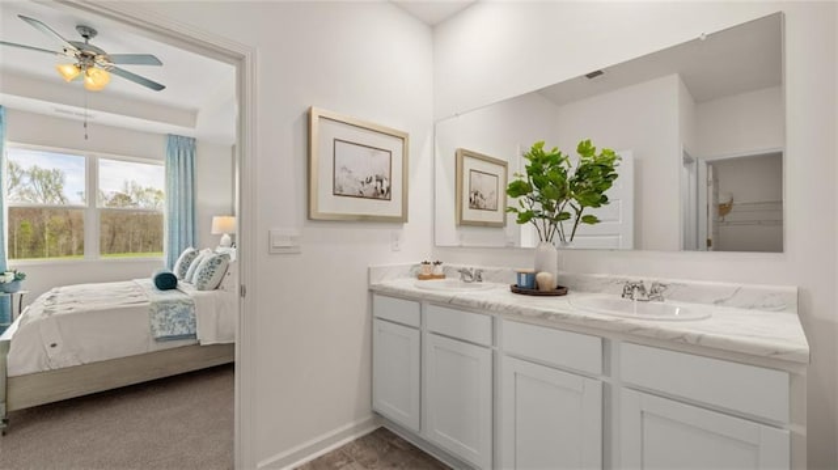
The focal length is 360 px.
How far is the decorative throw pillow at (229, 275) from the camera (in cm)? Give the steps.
Edges: (237, 260), (222, 290)
Real span ≈ 30.5 cm
Span in pixels = sqrt((237 - 222)^2 + (290 - 260)^2) = 34 px
Distance = focal length * real span / span in pixels = 360 * 30.5 / 34 = 322.9 cm
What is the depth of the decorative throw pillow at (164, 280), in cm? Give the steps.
Edges: (152, 281), (178, 281)
Real span ≈ 24.1 cm
Span in pixels = 178 - 152 = 26 px
Distance = focal length * real span / span in pixels = 360 * 24.1 / 26 = 333.7 cm
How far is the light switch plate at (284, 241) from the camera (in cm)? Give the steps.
Edges: (268, 241), (300, 241)
Real span ≈ 16.1 cm
Span in pixels = 300 - 268 = 32 px
Distance = focal length * real span / span in pixels = 360 * 16.1 / 32 = 181.1 cm
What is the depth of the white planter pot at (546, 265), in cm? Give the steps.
Edges: (550, 242), (550, 288)
Real span ≈ 22.5 cm
Span in pixels = 288 - 242 = 46 px
Distance = focal length * real span / span in pixels = 360 * 22.5 / 46 = 176.1 cm
